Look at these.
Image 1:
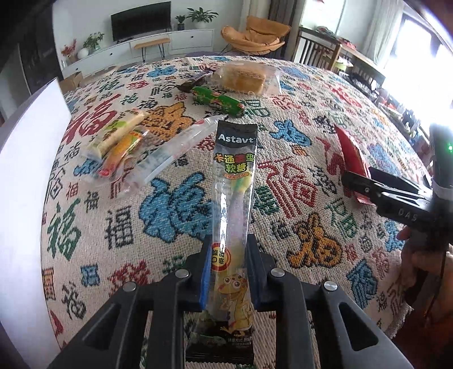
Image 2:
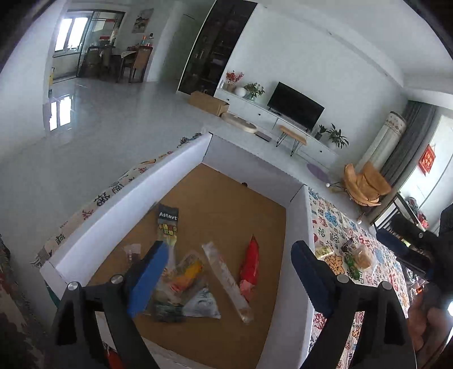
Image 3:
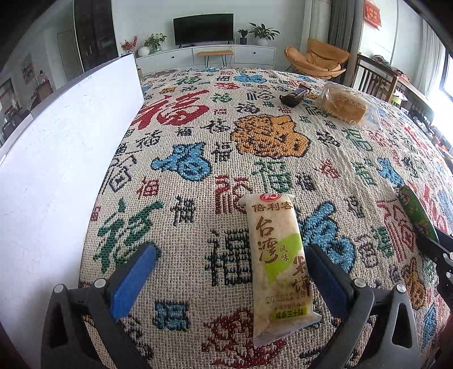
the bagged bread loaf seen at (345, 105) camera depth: 198 mm.
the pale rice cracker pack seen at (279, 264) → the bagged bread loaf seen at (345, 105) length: 256 mm.
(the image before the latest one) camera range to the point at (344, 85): 1969 mm.
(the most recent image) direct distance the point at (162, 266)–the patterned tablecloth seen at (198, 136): 139 mm.
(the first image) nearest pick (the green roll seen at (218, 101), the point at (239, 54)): The green roll seen at (218, 101).
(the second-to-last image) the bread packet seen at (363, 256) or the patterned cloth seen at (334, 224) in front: The bread packet.
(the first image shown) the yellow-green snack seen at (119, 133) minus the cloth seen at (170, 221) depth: 35 mm.
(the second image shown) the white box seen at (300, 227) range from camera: 348 mm.
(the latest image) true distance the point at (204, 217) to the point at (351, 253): 119 mm.
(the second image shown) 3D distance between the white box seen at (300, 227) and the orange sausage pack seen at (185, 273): 249 mm.
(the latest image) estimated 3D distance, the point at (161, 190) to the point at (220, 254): 74 mm.
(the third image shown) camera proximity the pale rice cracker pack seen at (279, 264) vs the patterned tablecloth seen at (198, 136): The pale rice cracker pack.
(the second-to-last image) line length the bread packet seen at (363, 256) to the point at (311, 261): 559 mm.
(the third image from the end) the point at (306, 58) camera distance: 1539 mm.
